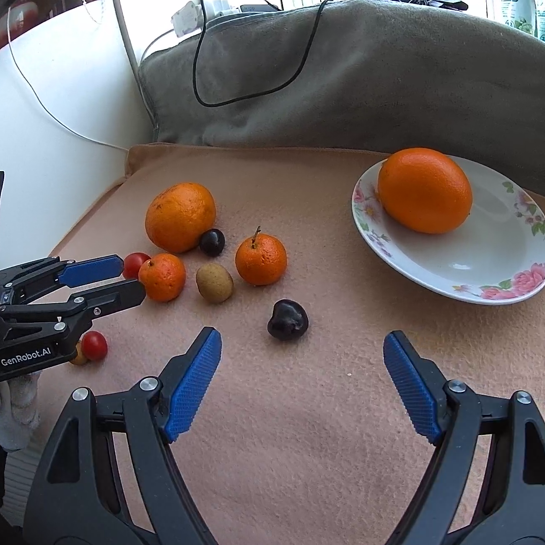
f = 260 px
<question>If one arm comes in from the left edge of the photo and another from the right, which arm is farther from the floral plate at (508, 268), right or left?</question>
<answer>left</answer>
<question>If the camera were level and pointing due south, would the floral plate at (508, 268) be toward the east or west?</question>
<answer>west</answer>
